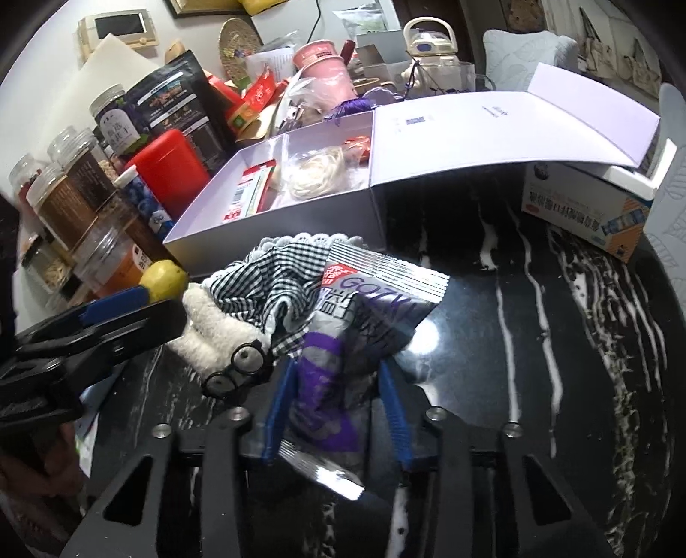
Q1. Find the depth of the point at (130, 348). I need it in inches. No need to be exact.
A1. 3

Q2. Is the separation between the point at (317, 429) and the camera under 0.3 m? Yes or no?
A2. Yes.

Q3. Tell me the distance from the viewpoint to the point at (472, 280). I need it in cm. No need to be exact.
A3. 17

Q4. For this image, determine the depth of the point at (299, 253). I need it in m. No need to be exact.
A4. 0.16

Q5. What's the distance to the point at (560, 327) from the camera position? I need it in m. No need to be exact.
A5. 0.12

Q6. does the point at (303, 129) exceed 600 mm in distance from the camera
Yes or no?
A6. No.

